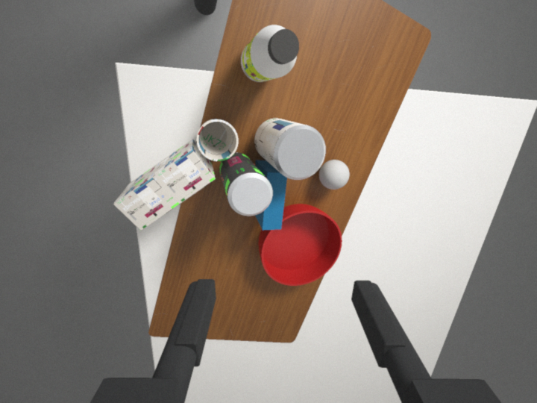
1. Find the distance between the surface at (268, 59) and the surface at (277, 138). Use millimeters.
83
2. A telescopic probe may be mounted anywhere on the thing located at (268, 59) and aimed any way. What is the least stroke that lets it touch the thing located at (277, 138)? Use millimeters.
53
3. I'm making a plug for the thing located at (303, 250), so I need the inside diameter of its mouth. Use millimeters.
143
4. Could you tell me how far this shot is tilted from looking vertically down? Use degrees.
25
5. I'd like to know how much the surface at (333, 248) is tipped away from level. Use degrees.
86
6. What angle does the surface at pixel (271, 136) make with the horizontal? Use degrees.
90
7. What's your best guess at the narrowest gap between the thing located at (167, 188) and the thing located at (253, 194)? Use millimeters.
12
